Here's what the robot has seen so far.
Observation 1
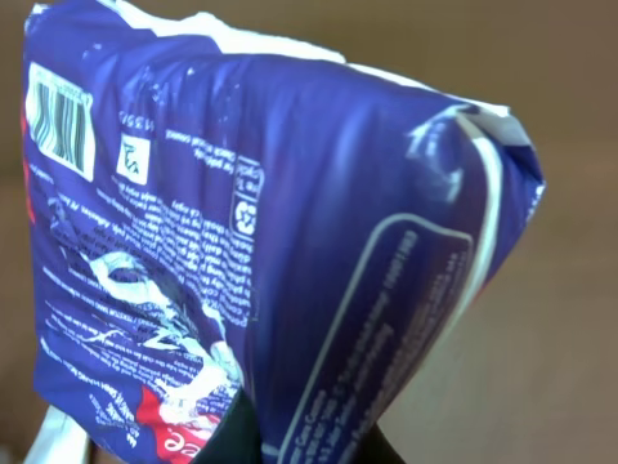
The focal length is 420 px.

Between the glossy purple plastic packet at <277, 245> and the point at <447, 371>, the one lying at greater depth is the point at <447, 371>.
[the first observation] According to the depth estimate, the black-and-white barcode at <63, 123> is 96 millimeters from the camera.
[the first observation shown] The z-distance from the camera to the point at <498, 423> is 387 millimeters.
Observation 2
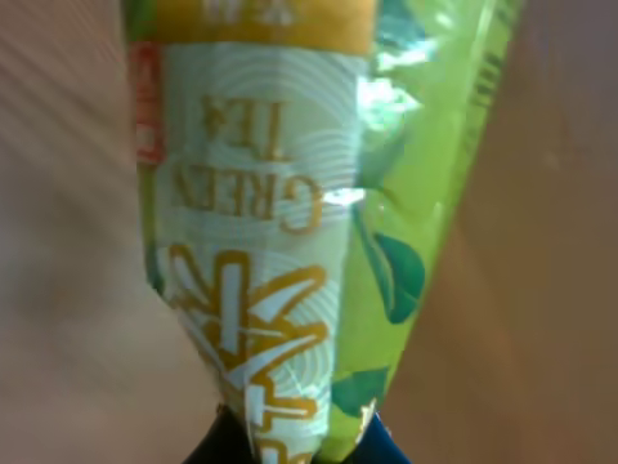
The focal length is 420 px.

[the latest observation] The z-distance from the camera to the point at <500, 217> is 455 millimeters.
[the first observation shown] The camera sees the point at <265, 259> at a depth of 70 millimeters.
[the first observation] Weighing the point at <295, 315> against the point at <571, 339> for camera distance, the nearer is the point at <295, 315>.
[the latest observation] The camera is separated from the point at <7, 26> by 251 millimeters.
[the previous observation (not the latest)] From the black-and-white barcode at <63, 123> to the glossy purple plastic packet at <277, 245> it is 66 millimeters.
